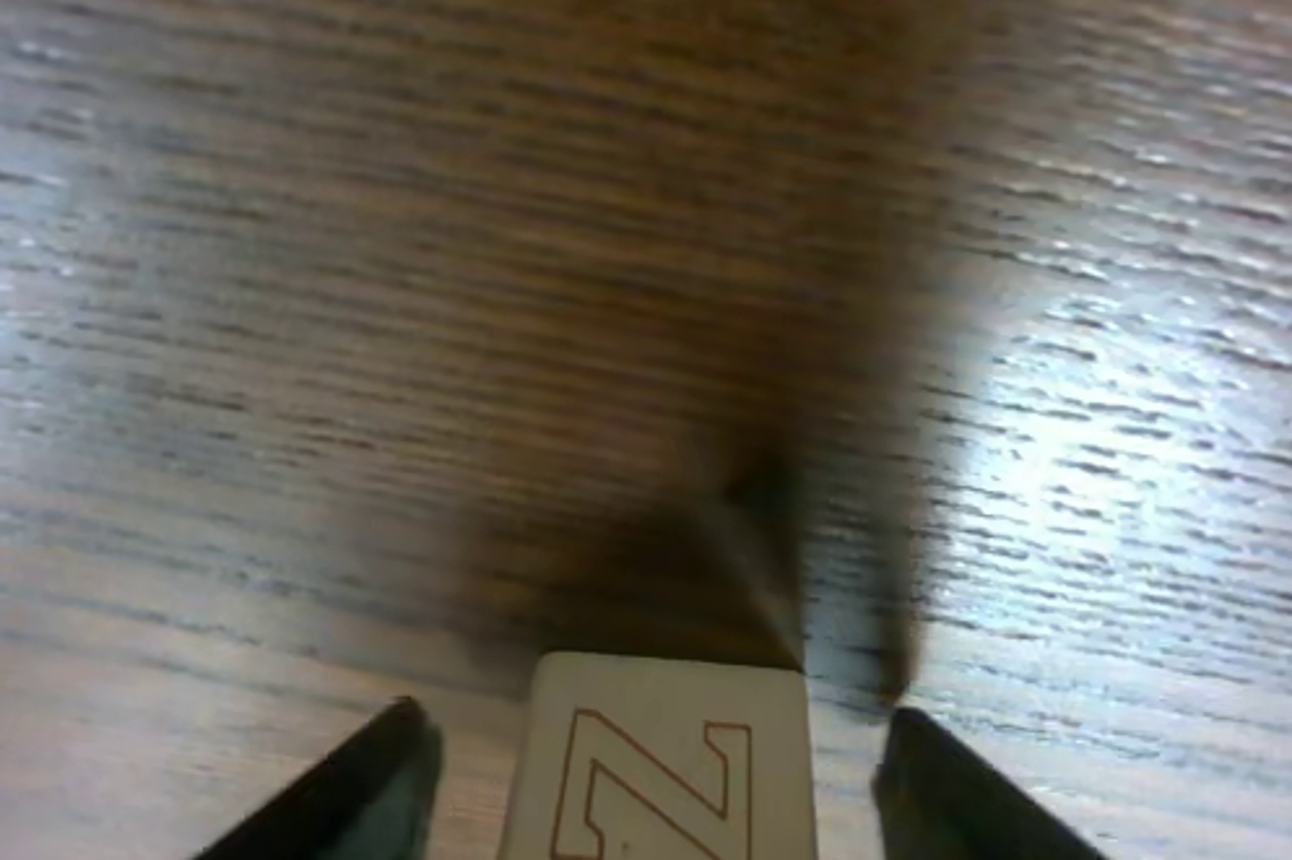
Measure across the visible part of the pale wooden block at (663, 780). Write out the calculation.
Actual span ≈ 2.8 cm
Endpoints: (513, 780), (809, 780)
Span in pixels = 809 − 513 = 296 px
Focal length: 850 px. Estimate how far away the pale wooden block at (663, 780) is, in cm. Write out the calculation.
Depth = focal length × actual span / span in pixels = 850 × 2.8 / 296 = 8.0 cm
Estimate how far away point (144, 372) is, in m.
0.072
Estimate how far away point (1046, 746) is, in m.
0.100
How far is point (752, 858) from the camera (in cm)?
7.5
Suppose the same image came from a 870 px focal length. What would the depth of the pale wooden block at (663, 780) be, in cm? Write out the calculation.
Depth = focal length × actual span / span in pixels = 870 × 2.8 / 296 = 8.2 cm
